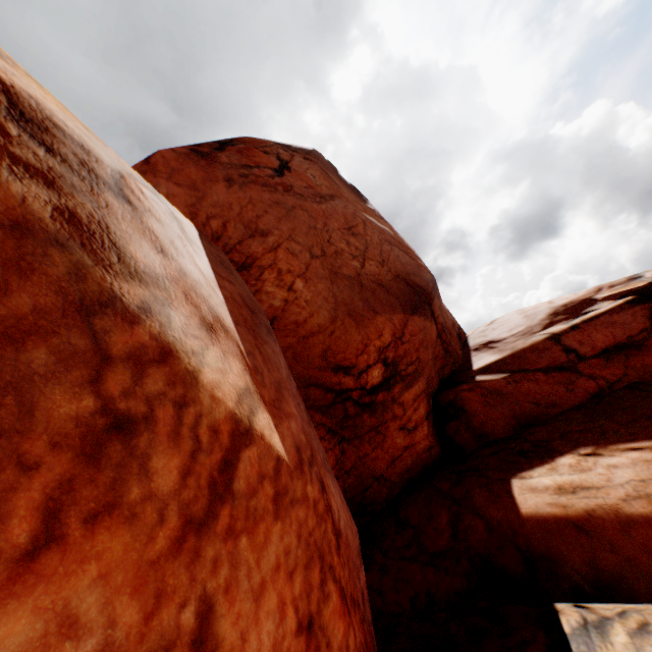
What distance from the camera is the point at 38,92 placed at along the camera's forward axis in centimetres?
221

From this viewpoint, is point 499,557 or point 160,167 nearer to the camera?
point 499,557

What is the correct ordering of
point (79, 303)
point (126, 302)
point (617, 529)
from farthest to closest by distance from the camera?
point (617, 529) > point (126, 302) > point (79, 303)

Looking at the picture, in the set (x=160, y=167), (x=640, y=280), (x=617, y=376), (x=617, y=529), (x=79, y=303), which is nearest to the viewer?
(x=79, y=303)

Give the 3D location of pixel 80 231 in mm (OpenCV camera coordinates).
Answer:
(-1258, -484, 1674)

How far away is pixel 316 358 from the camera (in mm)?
7660

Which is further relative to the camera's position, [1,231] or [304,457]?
[304,457]

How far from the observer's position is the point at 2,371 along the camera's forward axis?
1189 mm

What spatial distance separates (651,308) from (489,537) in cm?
870

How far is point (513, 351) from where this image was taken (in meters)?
10.5

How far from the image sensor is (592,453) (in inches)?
279

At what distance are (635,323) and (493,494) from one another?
23.6 ft

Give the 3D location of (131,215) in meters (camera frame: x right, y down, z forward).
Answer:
(-1.41, -0.80, 2.37)

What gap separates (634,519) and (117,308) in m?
8.20

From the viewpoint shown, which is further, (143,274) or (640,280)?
(640,280)

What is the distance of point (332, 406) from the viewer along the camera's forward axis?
26.6ft

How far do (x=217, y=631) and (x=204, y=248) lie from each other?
339 cm

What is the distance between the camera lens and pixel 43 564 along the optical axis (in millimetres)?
1148

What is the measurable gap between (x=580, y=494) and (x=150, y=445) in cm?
782

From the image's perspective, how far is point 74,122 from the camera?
250 centimetres

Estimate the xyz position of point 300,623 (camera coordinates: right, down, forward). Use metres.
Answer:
(-0.19, 2.14, 2.34)

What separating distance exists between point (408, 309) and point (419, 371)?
5.85ft

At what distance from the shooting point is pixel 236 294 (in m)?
4.14
